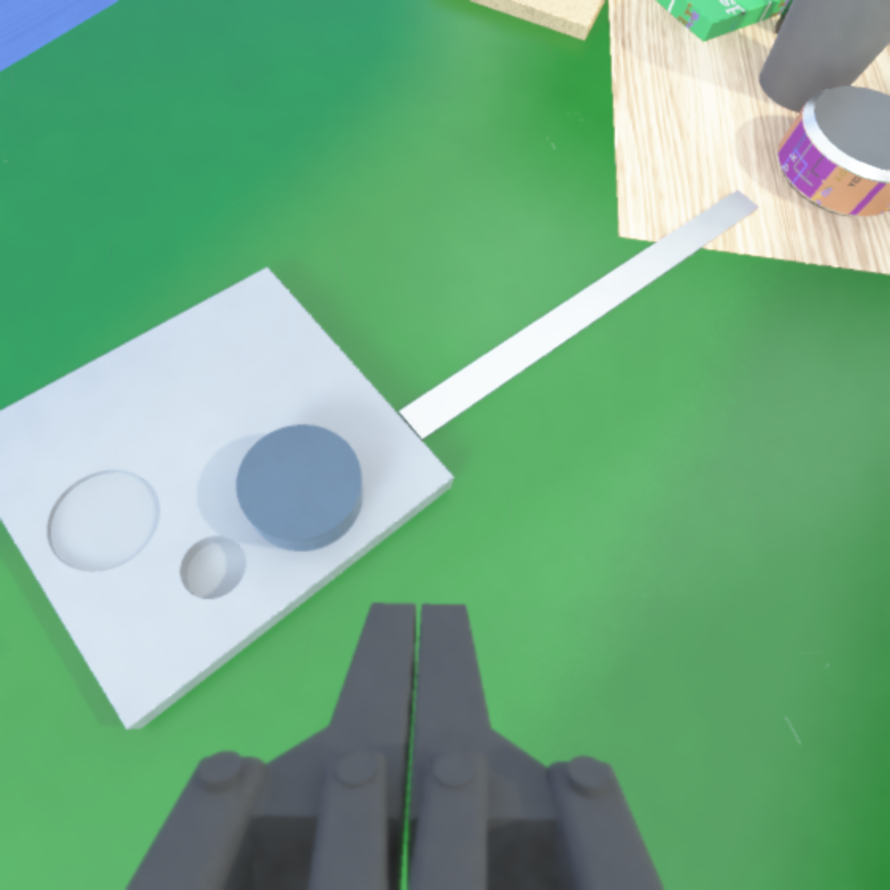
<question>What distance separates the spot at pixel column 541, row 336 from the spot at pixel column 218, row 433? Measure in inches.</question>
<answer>approx. 6.7 inches</answer>
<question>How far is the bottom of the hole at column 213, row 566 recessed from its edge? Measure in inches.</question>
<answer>approx. 0.4 inches</answer>
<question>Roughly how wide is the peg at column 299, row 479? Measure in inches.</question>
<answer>approx. 2.0 inches</answer>
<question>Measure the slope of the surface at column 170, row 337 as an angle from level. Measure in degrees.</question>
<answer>approx. 0 degrees</answer>
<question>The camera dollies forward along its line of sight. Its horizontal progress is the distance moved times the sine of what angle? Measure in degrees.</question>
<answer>approx. 25 degrees</answer>
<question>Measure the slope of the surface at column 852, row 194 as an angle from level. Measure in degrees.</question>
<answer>approx. 90 degrees</answer>
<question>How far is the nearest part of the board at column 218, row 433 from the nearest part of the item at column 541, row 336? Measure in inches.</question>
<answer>approx. 0.2 inches</answer>
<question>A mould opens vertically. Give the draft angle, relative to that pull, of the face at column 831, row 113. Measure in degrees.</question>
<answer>approx. 90 degrees</answer>
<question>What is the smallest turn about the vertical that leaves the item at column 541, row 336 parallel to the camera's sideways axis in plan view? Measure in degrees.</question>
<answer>approx. 39 degrees</answer>
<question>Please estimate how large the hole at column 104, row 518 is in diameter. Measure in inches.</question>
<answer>approx. 1.7 inches</answer>
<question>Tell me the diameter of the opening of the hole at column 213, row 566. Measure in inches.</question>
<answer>approx. 1.0 inches</answer>
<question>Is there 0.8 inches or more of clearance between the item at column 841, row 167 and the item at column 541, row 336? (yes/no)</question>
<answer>yes</answer>
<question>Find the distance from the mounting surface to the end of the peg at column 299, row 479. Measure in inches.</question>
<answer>approx. 0.7 inches</answer>
